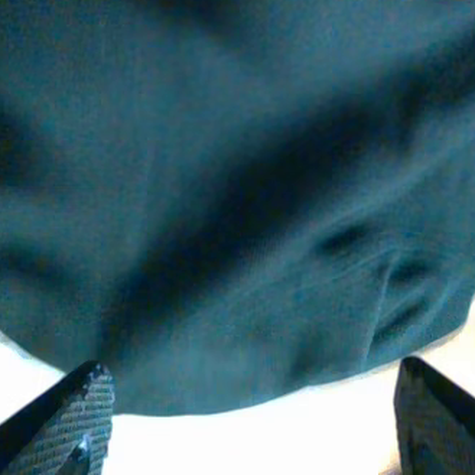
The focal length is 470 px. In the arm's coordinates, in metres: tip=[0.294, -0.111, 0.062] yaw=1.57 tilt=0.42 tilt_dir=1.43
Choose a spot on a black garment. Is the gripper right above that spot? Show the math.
Black garment: pixel (215, 159)
Spot straight below the gripper: (151, 216)
Gap right in the image ≈ 0.023 m
Gap up in the image ≈ 0.016 m
Image right, in the arm's axes = (cos(yaw), sin(yaw)) = (cos(1.57), sin(1.57)) = (0.001, 1.000)
Image up, in the arm's axes = (-sin(yaw), cos(yaw)) = (-1.000, 0.001)
Move = gap right × image right + gap up × image up = 0.023 × (0.001, 1.000) + 0.016 × (-1.000, 0.001) = (-0.016, 0.023) m
New position = tip + move = (0.294, -0.111) + (-0.016, 0.023) = (0.278, -0.088) m
Distance to move = √((-0.016)² + 0.023²) = 0.028 m
Lined up (within 0.02 m)? 0.028 ≥ 0.02, so no
